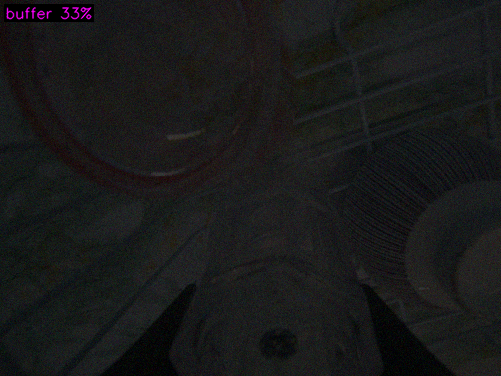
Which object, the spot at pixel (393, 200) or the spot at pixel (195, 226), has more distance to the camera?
The spot at pixel (195, 226).

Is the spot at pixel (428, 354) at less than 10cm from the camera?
Yes.

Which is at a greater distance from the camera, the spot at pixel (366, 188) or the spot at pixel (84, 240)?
The spot at pixel (84, 240).

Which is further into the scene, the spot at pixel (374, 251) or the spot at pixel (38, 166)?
The spot at pixel (38, 166).

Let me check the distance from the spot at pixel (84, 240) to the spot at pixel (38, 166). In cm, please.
Approx. 6.6cm.

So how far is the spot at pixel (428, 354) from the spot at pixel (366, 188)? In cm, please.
Approx. 8.2cm.

